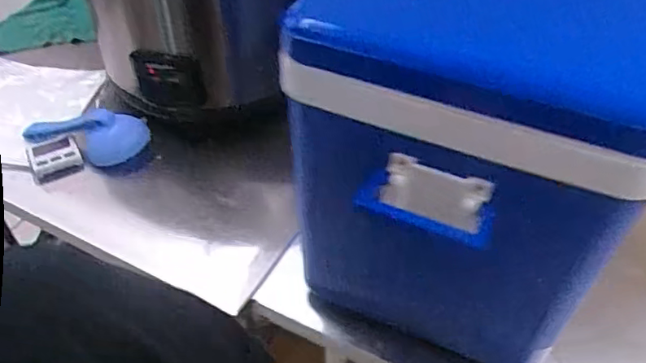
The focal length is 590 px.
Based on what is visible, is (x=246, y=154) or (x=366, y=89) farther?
(x=246, y=154)

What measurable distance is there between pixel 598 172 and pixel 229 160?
0.694m

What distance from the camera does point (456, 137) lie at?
456mm

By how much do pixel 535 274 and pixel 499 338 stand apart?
0.117 m

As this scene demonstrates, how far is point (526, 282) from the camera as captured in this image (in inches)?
21.93

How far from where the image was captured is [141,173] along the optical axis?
92.2 centimetres

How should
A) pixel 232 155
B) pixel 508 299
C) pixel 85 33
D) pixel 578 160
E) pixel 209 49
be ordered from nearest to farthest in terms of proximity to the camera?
pixel 578 160
pixel 508 299
pixel 209 49
pixel 232 155
pixel 85 33

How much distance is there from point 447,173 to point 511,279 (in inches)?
6.08

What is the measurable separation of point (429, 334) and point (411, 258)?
122 millimetres

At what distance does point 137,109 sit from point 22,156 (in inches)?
7.67

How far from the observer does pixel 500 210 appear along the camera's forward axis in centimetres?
48.5

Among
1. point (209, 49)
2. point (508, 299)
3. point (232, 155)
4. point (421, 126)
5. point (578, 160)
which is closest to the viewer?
point (578, 160)

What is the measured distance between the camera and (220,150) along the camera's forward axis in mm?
1023

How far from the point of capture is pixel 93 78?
41.91 inches

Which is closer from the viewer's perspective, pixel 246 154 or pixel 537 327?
pixel 537 327

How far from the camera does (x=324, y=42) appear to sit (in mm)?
466

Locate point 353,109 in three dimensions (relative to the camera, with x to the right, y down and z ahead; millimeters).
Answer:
(25, -59, 483)

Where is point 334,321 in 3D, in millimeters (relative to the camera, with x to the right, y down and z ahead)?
(15, 175, 739)

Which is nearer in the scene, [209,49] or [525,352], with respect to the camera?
[525,352]

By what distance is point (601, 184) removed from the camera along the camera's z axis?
425mm

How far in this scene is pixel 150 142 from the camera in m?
0.930

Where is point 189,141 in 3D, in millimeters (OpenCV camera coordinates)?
(-229, -69, 1013)

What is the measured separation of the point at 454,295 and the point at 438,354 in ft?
0.338
